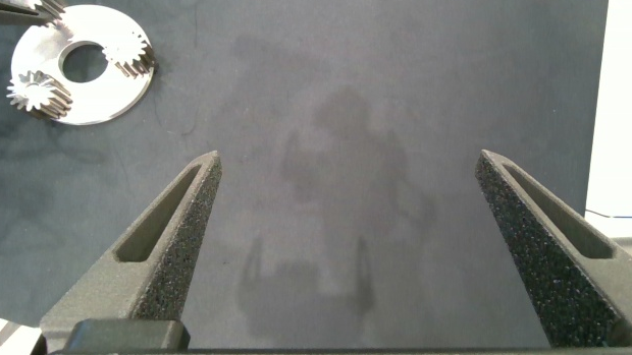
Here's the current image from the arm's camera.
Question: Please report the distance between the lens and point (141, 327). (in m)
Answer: About 0.062 m from the camera.

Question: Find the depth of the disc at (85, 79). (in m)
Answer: Close to 0.355 m.

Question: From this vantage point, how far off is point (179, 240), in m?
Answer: It's roughly 0.089 m from the lens.

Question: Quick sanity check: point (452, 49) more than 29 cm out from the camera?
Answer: Yes.

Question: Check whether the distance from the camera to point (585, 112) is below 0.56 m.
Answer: Yes.

